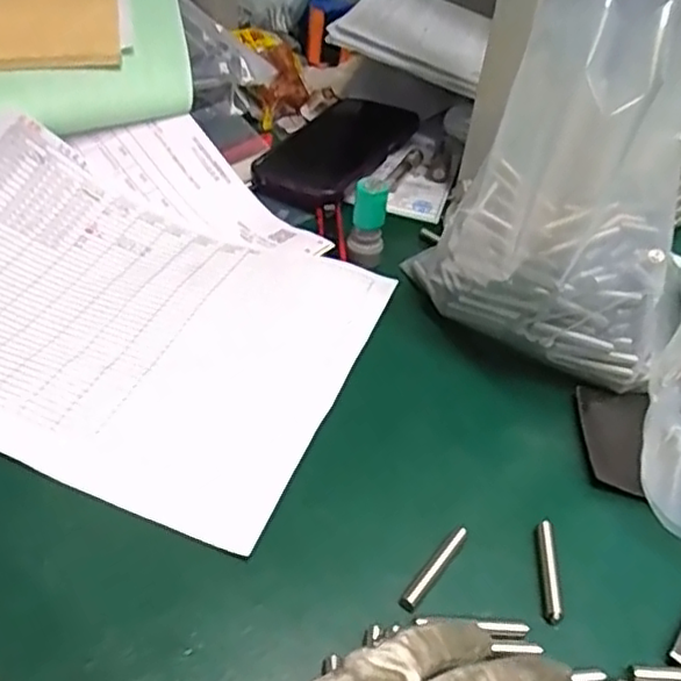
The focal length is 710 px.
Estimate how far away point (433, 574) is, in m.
0.318
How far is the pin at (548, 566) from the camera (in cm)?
32.6
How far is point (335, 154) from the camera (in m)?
0.566
